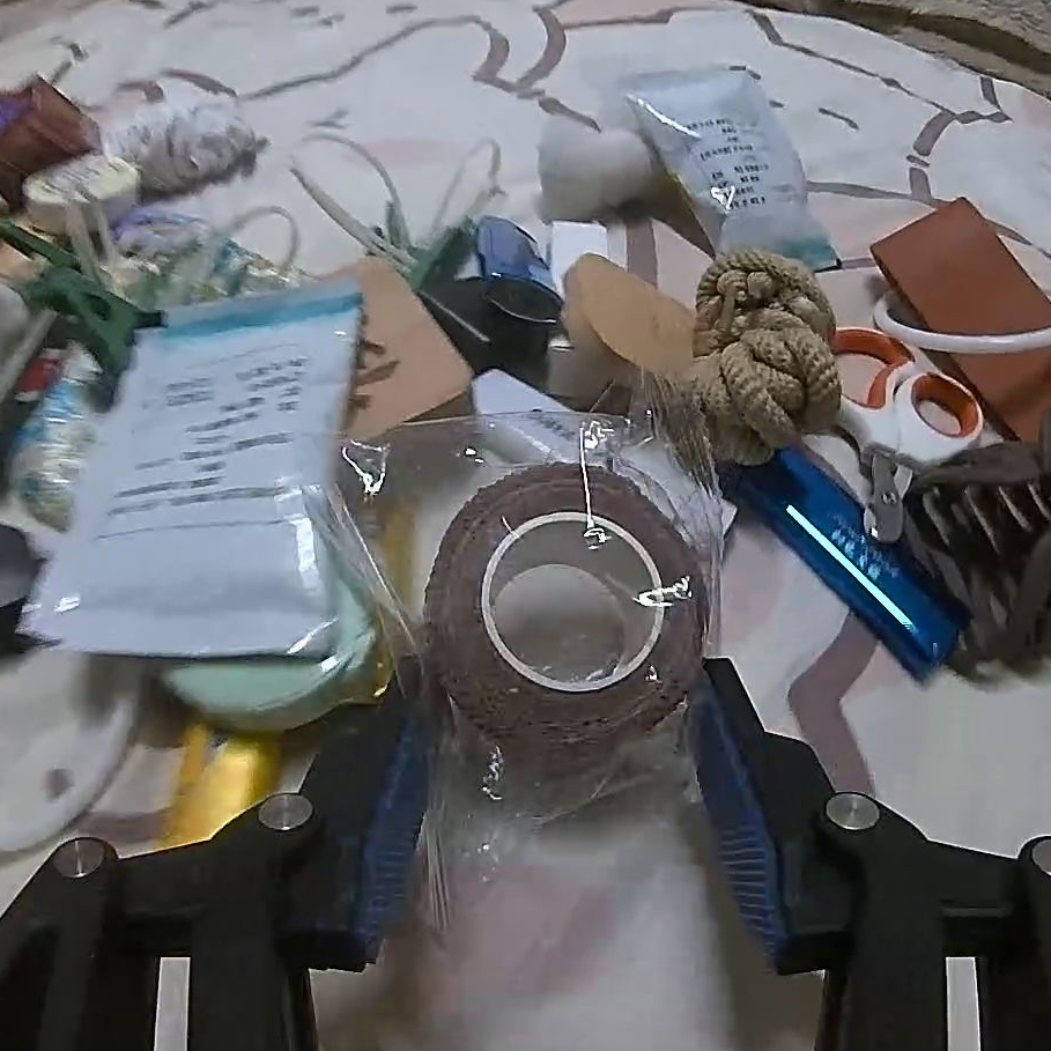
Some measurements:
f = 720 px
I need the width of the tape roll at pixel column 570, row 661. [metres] Approximately 0.046 metres.
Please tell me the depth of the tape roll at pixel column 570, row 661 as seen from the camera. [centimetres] Its depth is about 10.8 centimetres.
